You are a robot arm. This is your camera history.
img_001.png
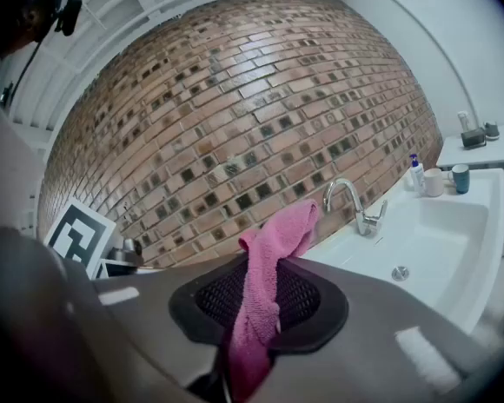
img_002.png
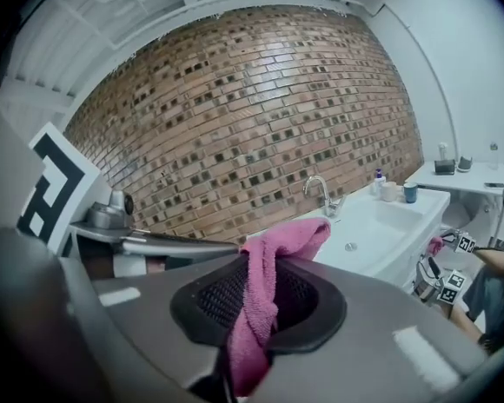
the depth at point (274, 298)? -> Looking through the camera, point (274, 298) is about 91 millimeters away.
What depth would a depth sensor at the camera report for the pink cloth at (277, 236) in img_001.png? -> The pink cloth at (277, 236) in img_001.png lies at roughly 100 millimeters from the camera.
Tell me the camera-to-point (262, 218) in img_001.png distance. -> From where the picture was taken, point (262, 218) in img_001.png is about 459 millimeters away.
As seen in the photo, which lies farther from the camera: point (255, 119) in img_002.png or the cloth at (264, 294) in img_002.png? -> Seen from the camera, of point (255, 119) in img_002.png and the cloth at (264, 294) in img_002.png the further one is point (255, 119) in img_002.png.
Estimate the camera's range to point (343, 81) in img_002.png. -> Point (343, 81) in img_002.png lies at roughly 539 millimeters from the camera.
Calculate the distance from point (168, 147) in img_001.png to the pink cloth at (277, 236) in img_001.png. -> The pink cloth at (277, 236) in img_001.png lies at a distance from point (168, 147) in img_001.png of about 522 millimeters.
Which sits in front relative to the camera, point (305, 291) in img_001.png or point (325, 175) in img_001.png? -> Out of point (305, 291) in img_001.png and point (325, 175) in img_001.png, closest to the camera is point (305, 291) in img_001.png.
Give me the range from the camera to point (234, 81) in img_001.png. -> Along the camera's viewing axis, point (234, 81) in img_001.png is 390 millimeters out.
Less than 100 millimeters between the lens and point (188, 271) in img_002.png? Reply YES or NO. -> YES
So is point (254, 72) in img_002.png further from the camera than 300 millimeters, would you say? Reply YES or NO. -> YES
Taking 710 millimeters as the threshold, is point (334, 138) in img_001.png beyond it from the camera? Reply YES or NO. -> NO
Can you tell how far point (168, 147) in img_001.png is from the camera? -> The camera sees point (168, 147) in img_001.png at a depth of 429 millimeters.
